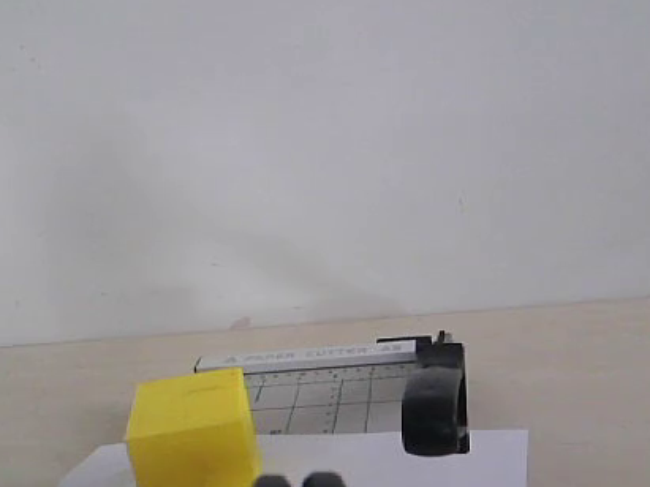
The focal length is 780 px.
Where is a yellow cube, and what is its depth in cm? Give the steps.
Position in the image: (193, 445)
Edge pixels: (132, 461), (255, 439)
Span in the image = sqrt((255 - 132)**2 + (461 - 439)**2) = 125 px
Physical span ~ 6.3 cm
Depth = focal length * physical span / span in the image = 780 * 6.3 / 125 = 39.3 cm
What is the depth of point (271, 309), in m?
0.718
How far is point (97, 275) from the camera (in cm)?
73.7
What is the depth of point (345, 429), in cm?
47.7
